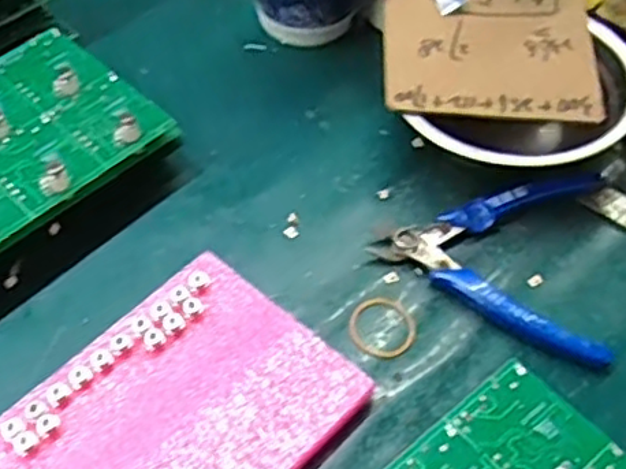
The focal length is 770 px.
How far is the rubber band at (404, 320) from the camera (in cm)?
36.7
